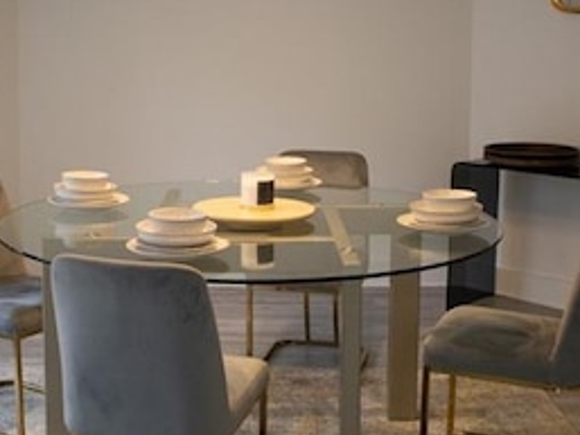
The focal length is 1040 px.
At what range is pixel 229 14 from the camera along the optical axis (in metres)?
5.16

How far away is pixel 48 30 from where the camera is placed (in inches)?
203

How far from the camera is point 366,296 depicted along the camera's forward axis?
523 centimetres

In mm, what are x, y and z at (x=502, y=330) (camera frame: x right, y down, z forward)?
(630, 333, 3183)

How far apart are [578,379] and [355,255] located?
0.73 metres

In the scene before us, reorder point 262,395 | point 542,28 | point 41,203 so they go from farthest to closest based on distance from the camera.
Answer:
point 542,28, point 41,203, point 262,395

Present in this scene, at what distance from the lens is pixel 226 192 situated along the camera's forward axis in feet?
12.1

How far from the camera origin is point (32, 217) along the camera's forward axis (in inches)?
128

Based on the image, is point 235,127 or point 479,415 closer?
point 479,415

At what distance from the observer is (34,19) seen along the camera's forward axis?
5143mm

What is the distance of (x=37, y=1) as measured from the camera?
16.8 ft

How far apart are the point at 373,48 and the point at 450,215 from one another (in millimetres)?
2146

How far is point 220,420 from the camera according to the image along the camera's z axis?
247 centimetres

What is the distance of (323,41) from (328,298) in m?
1.27

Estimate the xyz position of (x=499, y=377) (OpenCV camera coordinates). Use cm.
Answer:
(59, 45, 303)

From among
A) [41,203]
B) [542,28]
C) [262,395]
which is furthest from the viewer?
[542,28]

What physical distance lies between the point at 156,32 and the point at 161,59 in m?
0.14

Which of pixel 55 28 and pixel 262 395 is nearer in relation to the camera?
pixel 262 395

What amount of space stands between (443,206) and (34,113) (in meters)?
2.76

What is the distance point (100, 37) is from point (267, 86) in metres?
0.89

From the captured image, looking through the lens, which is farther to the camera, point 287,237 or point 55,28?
point 55,28

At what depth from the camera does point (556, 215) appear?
16.4 ft

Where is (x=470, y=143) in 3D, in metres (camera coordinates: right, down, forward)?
(0.89, -0.37, 5.20)
